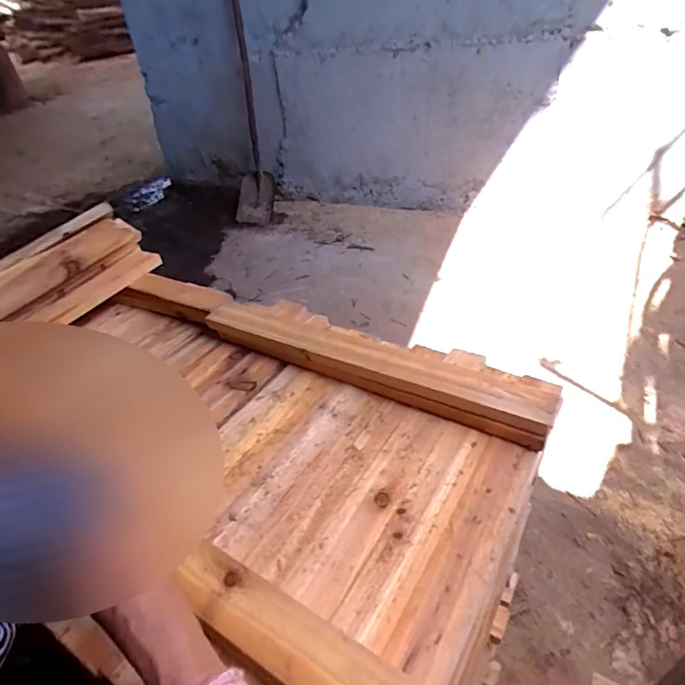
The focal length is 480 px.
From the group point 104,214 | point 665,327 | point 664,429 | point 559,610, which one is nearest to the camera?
point 104,214

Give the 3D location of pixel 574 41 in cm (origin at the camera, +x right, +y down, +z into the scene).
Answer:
(113.5, -147.0, 234.1)

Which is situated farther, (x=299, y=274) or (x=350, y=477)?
(x=299, y=274)

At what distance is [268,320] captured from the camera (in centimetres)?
71.0

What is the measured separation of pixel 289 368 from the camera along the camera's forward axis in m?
0.680

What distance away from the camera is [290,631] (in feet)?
1.236

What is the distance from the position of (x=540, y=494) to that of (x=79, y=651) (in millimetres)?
1423

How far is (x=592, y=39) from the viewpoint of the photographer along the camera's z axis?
91.28 inches

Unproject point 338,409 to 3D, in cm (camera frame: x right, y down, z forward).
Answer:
(-0.5, 8.5, 60.9)

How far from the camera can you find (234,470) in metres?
0.548

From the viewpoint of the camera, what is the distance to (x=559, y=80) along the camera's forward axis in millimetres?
2440

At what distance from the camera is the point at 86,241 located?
2.995 feet

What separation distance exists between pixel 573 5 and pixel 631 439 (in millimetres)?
2024

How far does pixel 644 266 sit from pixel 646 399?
923mm

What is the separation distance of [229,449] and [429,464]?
236 millimetres

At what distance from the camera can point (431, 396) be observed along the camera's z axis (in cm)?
58.6

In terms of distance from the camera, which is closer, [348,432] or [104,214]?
[348,432]

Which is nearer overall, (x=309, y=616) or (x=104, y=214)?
(x=309, y=616)

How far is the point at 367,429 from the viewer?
0.580 metres

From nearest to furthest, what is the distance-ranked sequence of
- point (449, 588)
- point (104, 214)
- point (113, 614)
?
point (113, 614) → point (449, 588) → point (104, 214)

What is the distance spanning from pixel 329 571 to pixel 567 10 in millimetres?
2808

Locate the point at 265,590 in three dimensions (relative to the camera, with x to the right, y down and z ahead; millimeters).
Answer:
(-65, 209, 403)

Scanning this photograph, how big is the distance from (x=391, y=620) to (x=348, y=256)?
8.248 ft
